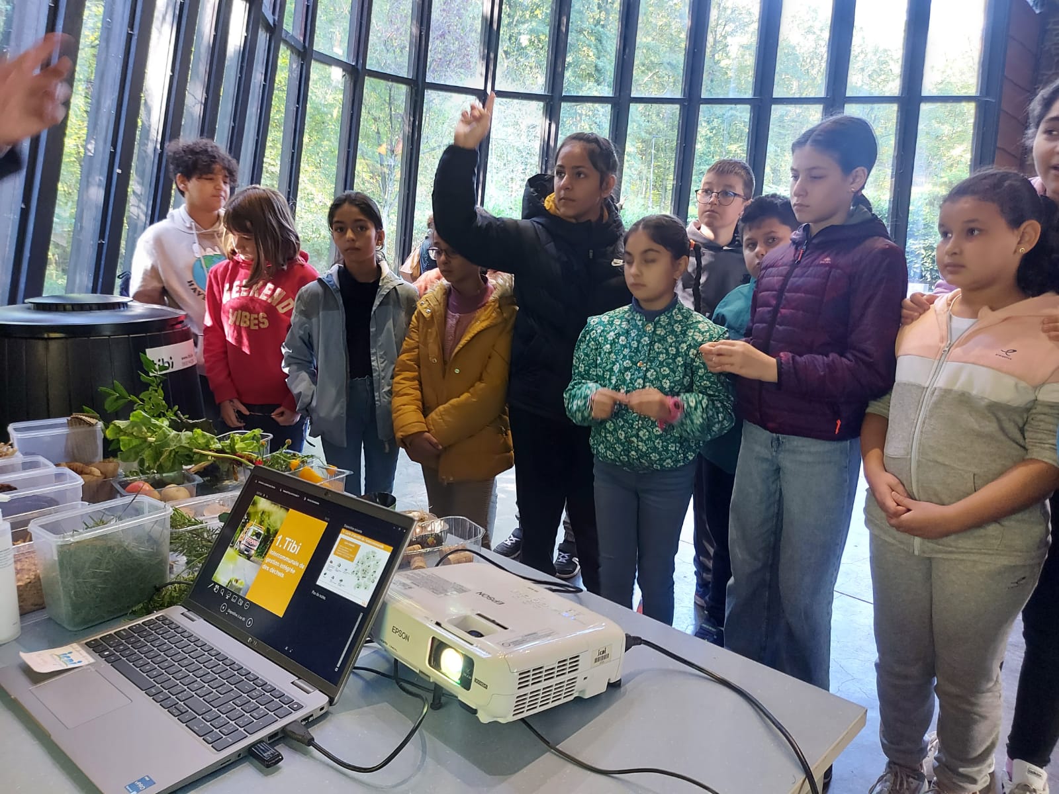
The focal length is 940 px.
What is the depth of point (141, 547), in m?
1.47
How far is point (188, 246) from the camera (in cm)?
319.1
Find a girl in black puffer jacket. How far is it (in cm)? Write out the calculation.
Position in the image: (548, 317)
Endpoints: (492, 100), (590, 587)
Apparent size = √((590 − 492)² + (587 − 100)²) = 497 px
Physical size ≈ 134.8 cm
Depth = focal length × physical size ÷ apparent size = 940 × 134.8 ÷ 497 = 255.0 cm
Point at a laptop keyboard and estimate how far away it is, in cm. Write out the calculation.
Position in the image: (194, 681)
Endpoints: (105, 634), (276, 721)
Apparent size = √((276 − 105)² + (721 − 634)²) = 192 px
Physical size ≈ 25.9 cm
Depth = focal length × physical size ÷ apparent size = 940 × 25.9 ÷ 192 = 126.8 cm
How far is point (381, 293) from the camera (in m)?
2.83
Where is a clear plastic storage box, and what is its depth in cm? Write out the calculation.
Position in the image: (102, 558)
Endpoints: (45, 595), (172, 511)
Apparent size = √((172 − 45)² + (595 − 511)²) = 152 px
Physical size ≈ 23.2 cm
Depth = focal length × physical size ÷ apparent size = 940 × 23.2 ÷ 152 = 143.5 cm
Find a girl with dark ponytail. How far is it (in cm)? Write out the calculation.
Position in the image: (808, 399)
Endpoints: (774, 666), (846, 116)
Apparent size = √((846 − 774)² + (666 − 116)²) = 555 px
Physical size ≈ 126.2 cm
Depth = focal length × physical size ÷ apparent size = 940 × 126.2 ÷ 555 = 213.7 cm
